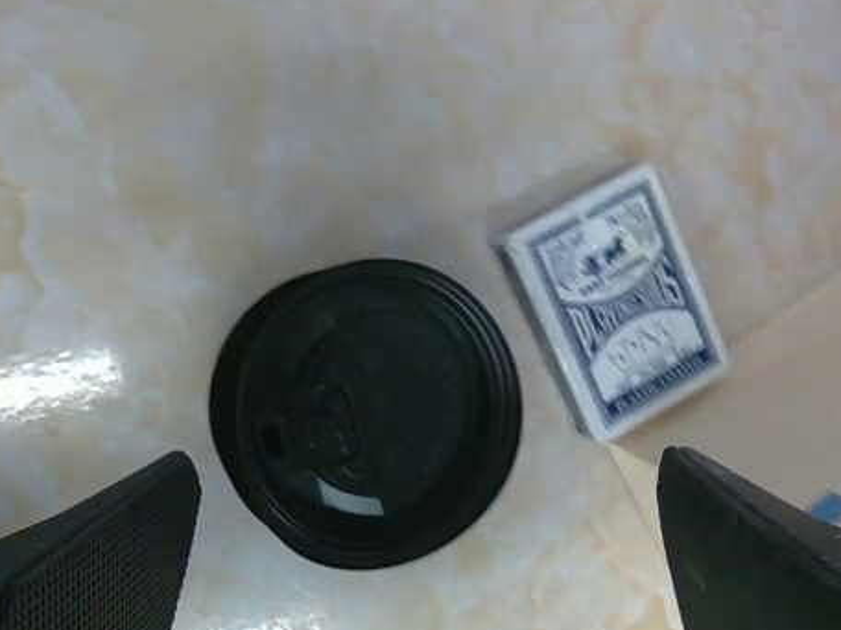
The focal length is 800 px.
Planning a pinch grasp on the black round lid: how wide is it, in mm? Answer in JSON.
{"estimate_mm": 97}
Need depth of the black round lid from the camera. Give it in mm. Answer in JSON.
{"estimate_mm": 249}
